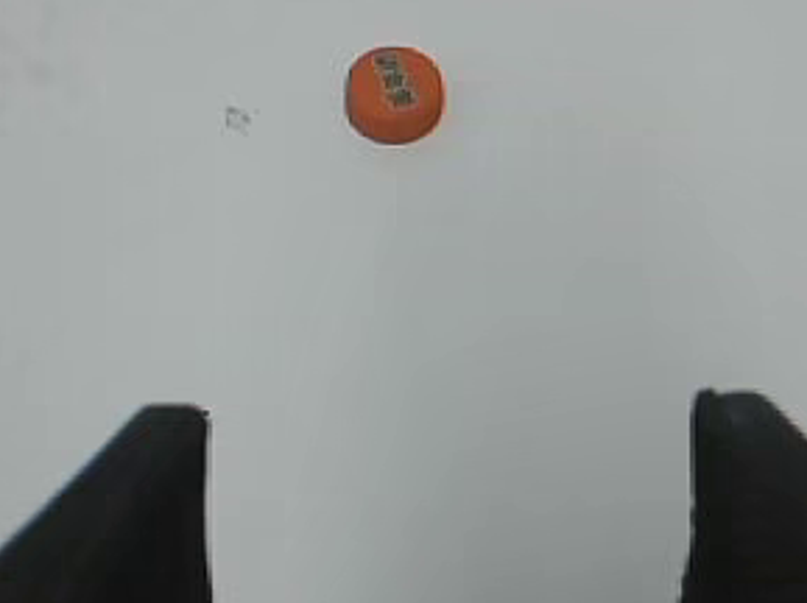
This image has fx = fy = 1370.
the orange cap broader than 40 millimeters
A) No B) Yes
A) No
